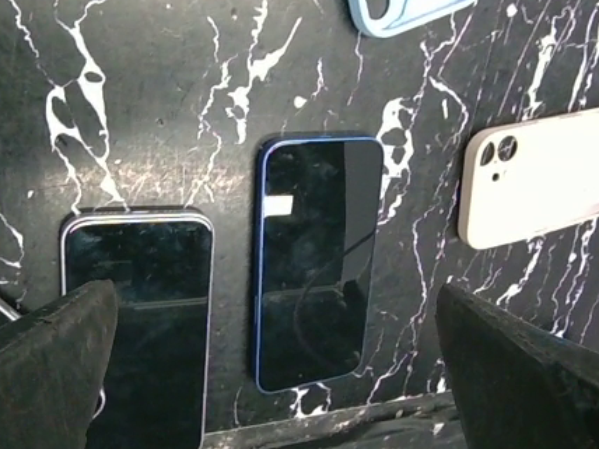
[request] From the camera, how far is point (332,300)?
[reply] 12.5 inches
[request] From where this photo was taken, how far away is point (42,442)?
[reply] 4.0 inches
[request] How far does the camera sit from point (74,162)?
[reply] 9.3 inches
[request] Tell me how far it is between point (74,162) and point (332,300).
[reply] 6.3 inches
[request] hey which is further back, point (508,362) or point (308,402)
[reply] point (308,402)
